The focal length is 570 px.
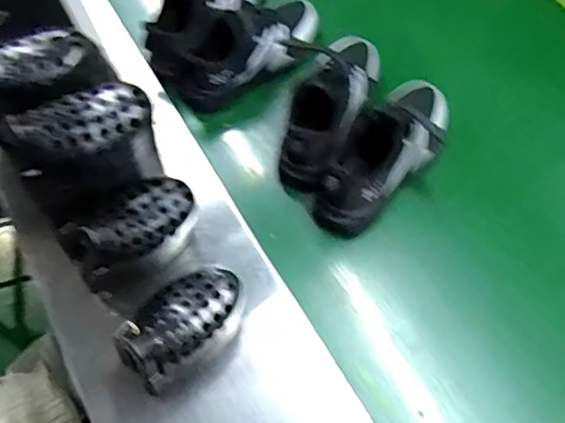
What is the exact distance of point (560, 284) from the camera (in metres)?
0.618

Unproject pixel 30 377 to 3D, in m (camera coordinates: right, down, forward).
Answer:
(-0.486, 0.320, 1.102)

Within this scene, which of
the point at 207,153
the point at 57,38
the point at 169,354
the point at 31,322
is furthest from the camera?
the point at 31,322

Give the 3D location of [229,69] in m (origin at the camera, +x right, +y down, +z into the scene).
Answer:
(-0.068, -0.182, 0.728)

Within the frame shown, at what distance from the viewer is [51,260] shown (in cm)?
147.4

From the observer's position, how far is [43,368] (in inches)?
43.48

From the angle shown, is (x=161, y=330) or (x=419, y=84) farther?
(x=419, y=84)

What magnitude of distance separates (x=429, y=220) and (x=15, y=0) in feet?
1.666

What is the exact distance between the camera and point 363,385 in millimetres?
603

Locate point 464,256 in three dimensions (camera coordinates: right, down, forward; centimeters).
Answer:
(20.7, 5.1, 64.0)

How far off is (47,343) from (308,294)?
28.40 inches

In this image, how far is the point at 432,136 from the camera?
0.666m

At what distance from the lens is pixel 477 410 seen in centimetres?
57.8

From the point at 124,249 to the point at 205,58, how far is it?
30.7 centimetres

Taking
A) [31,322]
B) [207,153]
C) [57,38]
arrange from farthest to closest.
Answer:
[31,322] → [207,153] → [57,38]

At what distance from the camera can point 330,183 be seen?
603mm

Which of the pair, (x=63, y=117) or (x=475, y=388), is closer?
(x=63, y=117)

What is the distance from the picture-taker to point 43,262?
1.474 meters

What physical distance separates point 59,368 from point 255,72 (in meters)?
0.719

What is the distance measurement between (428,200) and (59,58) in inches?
17.09

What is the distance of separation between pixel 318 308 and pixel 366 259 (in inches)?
3.13

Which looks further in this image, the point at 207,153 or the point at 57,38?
the point at 207,153

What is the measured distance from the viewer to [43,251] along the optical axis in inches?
57.63
